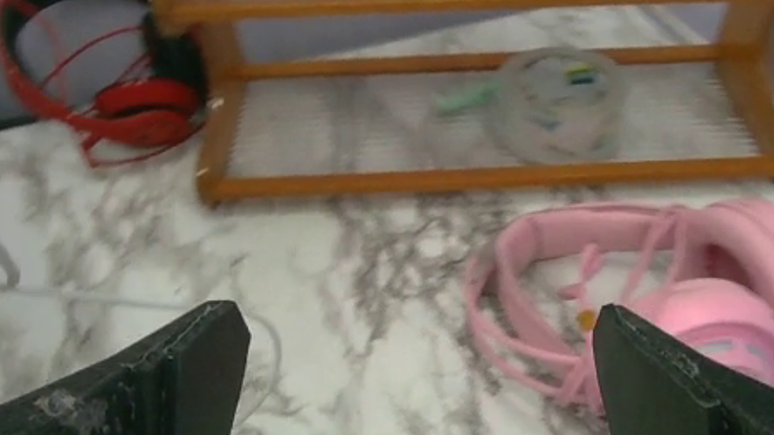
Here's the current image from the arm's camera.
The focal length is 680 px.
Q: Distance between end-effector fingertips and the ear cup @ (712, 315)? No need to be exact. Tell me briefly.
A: About 258 mm.
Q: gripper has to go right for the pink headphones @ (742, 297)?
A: yep
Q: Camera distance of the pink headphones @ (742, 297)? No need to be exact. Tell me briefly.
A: About 367 mm.
